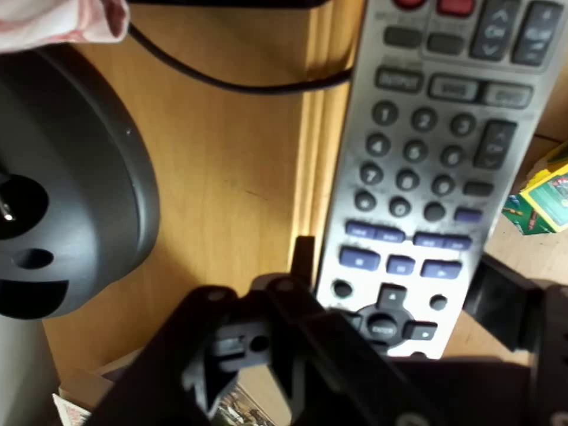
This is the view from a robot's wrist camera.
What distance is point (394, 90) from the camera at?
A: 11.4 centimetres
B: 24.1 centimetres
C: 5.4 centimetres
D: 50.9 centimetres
A
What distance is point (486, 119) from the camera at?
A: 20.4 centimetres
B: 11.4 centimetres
B
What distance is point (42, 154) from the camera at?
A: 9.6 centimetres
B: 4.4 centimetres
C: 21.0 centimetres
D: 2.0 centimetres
C
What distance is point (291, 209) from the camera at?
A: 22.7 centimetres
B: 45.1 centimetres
A
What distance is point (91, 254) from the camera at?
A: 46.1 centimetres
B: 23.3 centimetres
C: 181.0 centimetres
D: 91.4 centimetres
B
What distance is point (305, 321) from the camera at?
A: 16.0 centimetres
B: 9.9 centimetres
B
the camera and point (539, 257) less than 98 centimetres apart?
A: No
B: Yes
B
